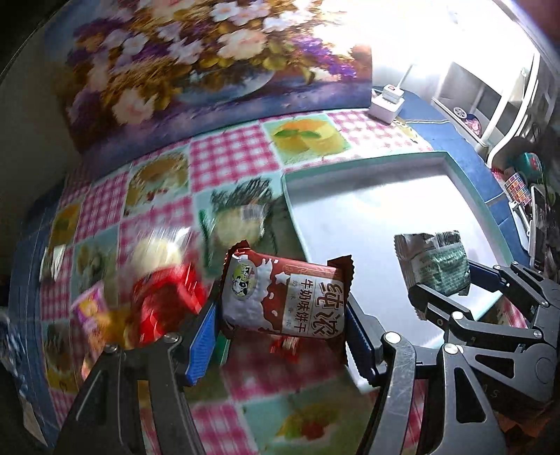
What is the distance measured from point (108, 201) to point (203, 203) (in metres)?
0.195

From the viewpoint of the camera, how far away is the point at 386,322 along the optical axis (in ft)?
0.601

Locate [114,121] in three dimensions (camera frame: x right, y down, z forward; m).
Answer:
(-0.285, -0.207, 0.246)

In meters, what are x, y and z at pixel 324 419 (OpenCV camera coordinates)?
(0.042, 0.166, 0.146)

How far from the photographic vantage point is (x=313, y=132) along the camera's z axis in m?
0.310

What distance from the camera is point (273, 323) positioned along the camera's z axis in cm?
10.0

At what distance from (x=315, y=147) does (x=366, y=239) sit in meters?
0.160

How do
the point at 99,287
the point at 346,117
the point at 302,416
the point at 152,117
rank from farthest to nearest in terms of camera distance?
the point at 346,117 → the point at 152,117 → the point at 99,287 → the point at 302,416

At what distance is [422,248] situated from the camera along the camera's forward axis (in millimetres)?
129

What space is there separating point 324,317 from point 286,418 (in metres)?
0.136

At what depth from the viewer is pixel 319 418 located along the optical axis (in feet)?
0.482

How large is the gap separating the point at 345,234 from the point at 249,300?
15.5 cm

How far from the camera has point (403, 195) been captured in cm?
24.9

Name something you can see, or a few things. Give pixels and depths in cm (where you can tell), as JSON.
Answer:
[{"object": "clear pack", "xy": [242, 221]}, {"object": "white shelf", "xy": [499, 114]}, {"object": "green packet", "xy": [438, 266], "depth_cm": 12.1}, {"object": "tray", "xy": [364, 163], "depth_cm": 24.7}]

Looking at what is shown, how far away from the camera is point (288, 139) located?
30.4 cm

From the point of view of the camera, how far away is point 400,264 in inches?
5.70

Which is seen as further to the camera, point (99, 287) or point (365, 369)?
point (99, 287)

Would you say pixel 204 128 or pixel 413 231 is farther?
pixel 204 128
